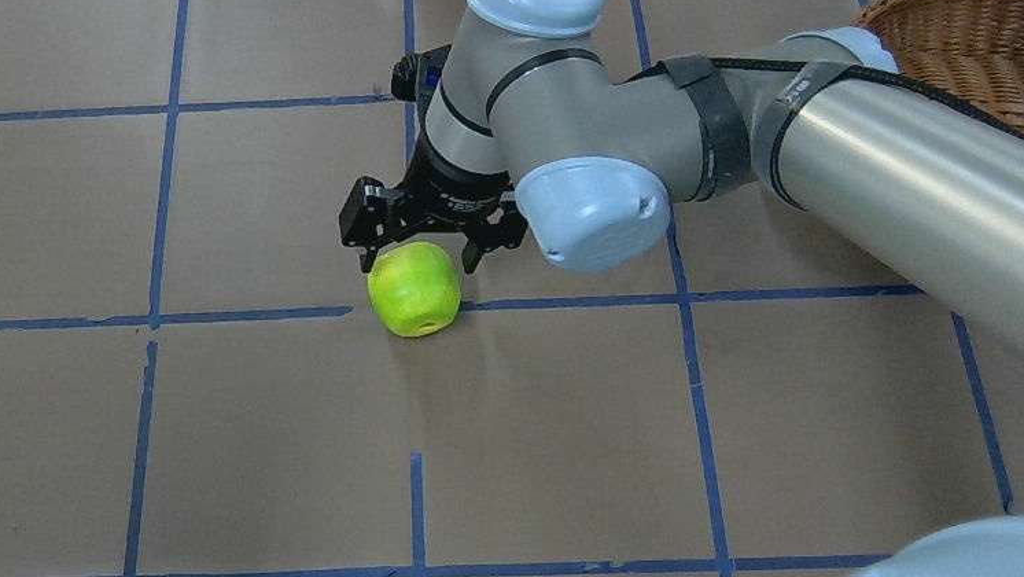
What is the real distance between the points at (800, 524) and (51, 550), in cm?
62.2
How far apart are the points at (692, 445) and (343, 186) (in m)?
0.41
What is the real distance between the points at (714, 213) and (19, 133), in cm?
70.1
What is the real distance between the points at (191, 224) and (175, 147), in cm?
9.7
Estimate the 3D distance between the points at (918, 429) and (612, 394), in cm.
25.5
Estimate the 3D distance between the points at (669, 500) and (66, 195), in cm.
63.9
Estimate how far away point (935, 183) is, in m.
0.41
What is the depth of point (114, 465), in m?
0.84
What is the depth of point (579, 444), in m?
0.83
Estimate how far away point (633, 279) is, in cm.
88.4
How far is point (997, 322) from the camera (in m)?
0.38
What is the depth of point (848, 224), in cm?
46.6
